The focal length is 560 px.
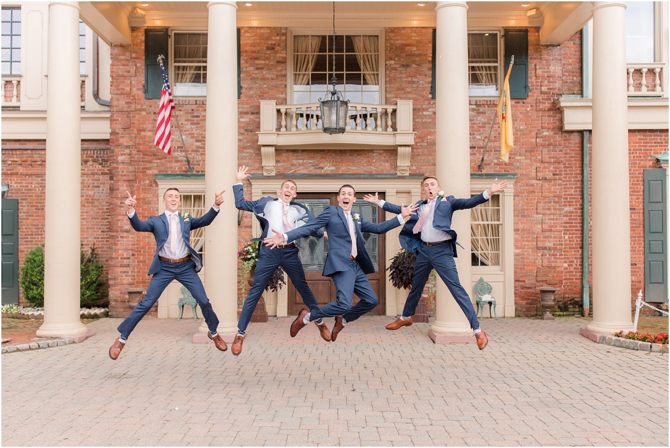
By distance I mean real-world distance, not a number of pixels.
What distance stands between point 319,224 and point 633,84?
9.98 metres

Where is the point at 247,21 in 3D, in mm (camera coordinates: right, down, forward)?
(-1972, -4582, 12570)

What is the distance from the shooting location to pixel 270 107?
12.4 metres

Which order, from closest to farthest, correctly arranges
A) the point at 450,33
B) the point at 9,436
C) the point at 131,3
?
the point at 9,436, the point at 450,33, the point at 131,3

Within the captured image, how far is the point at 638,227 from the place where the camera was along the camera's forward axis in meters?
12.7

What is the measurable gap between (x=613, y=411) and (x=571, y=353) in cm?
311

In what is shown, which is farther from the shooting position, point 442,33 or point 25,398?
point 442,33

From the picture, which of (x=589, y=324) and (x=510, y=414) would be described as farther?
(x=589, y=324)

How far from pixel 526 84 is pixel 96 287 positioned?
11.2 metres

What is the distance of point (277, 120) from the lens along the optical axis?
1259cm

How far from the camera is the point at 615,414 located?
580 cm

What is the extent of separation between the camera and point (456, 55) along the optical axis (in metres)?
9.72

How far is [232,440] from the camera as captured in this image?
16.6ft

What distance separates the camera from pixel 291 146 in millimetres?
12570

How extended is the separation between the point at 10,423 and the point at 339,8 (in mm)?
10031

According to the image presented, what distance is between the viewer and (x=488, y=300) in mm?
12203

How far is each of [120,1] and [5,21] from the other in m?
4.69

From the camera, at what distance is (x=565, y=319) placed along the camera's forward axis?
12.2 meters

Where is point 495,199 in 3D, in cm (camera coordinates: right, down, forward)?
(378, -58, 1306)

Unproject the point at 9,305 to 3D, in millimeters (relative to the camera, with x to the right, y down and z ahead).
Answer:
(-7707, 1931, 13141)

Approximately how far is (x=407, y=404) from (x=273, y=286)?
5.85 metres

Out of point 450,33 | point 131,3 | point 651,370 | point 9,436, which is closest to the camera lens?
point 9,436

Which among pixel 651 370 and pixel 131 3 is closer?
pixel 651 370
